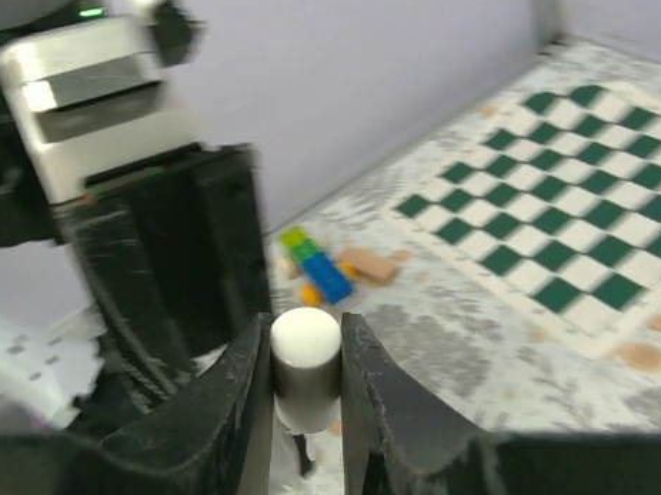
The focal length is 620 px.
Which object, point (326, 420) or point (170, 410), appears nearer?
point (170, 410)

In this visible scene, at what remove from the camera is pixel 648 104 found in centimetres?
75.3

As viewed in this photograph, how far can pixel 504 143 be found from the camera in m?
0.79

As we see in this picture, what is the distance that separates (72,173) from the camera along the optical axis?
21.9 cm

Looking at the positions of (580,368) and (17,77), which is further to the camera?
(580,368)

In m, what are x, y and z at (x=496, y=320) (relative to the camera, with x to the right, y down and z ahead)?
(0.162, 0.071, 0.609)

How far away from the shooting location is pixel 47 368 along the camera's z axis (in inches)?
19.37

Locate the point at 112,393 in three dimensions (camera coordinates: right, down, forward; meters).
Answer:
(-0.183, 0.122, 0.509)

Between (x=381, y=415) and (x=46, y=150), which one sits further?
(x=46, y=150)

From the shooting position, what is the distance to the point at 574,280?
61.1cm

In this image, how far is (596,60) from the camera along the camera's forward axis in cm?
85.4

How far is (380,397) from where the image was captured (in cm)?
9.2

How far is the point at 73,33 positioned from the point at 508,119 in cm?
71.5

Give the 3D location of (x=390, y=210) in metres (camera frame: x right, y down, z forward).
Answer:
(0.074, -0.046, 0.775)

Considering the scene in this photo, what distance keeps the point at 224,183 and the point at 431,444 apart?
0.547 feet

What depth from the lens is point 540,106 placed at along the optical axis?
0.81m

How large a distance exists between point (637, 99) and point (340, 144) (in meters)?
0.39

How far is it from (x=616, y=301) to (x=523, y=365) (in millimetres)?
107

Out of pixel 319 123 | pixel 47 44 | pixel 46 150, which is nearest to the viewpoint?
pixel 47 44

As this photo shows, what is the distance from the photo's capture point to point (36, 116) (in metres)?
0.18

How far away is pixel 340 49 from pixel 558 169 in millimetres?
321

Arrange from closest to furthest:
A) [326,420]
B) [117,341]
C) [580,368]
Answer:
[326,420], [117,341], [580,368]

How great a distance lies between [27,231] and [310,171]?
2.000ft
